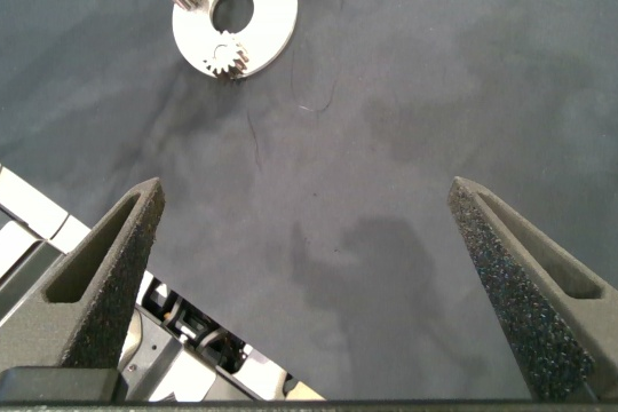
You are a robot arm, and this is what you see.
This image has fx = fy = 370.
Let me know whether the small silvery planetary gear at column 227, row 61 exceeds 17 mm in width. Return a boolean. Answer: True
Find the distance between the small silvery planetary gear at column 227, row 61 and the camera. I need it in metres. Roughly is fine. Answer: 0.37 m.
